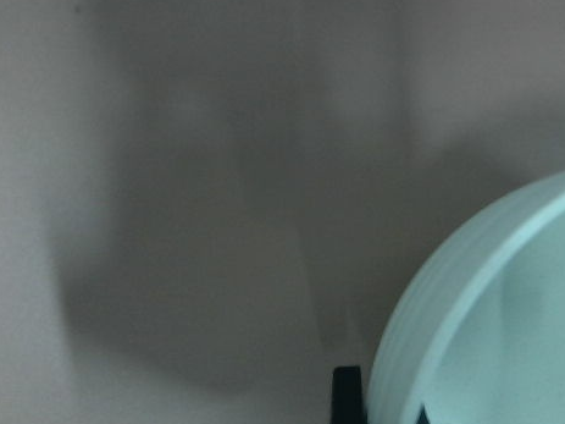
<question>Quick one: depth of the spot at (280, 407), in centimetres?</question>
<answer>16.5 centimetres</answer>
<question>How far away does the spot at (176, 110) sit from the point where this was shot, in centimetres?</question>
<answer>14.3 centimetres</answer>
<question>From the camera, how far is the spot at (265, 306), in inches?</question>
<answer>6.2 inches</answer>
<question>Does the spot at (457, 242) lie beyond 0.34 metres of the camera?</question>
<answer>no</answer>
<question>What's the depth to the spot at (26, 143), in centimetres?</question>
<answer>13.9 centimetres</answer>
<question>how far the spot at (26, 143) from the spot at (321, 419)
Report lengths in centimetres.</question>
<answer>11.0 centimetres</answer>
